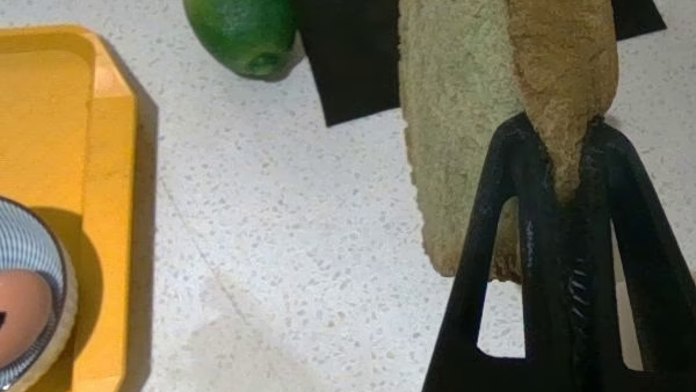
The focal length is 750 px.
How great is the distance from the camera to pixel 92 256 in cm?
46.5

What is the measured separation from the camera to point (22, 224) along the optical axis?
0.437m

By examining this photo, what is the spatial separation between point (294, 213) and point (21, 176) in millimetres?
174

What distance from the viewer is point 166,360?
0.458m

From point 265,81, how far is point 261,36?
0.047 meters

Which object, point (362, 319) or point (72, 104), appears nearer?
point (362, 319)

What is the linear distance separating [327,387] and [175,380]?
8.6 cm

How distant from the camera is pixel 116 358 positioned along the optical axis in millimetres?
432

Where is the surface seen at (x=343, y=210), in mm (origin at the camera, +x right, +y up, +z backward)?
(-1, -9, -483)

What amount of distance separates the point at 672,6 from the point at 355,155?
261 mm

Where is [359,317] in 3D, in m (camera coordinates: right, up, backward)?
(0.008, -0.072, -0.456)

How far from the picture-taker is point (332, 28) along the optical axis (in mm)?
535

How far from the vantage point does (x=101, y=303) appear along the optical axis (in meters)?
0.453

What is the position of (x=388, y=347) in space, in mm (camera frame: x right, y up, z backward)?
(24, -89, -447)

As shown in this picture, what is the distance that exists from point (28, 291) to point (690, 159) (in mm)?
407

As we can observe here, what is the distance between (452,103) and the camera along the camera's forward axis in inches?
5.76

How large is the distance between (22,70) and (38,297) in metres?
0.181

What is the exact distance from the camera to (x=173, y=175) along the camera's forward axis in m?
0.504

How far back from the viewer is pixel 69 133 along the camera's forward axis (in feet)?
1.713

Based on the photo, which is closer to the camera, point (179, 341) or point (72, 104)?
point (179, 341)
